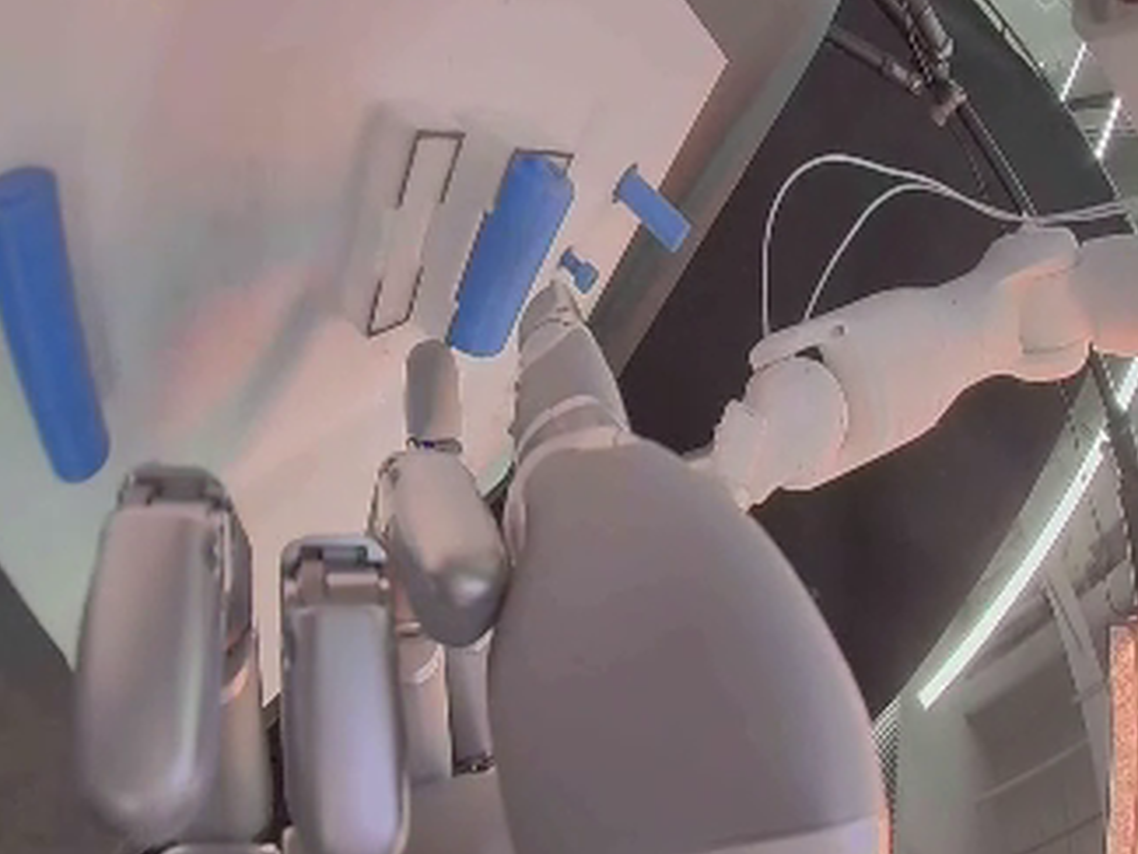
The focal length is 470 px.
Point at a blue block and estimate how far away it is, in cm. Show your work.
Pixel: (512, 246)
Endpoints: (478, 240), (542, 268)
Size in the image = √((542 − 478)² + (268 − 240)²) = 70 px
Real size ≈ 2.3 cm
Depth = focal length × real size / size in the image = 470 × 2.3 / 70 = 15.4 cm
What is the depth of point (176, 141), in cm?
6.5
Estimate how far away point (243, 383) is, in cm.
12.1
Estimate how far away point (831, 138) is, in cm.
52.0
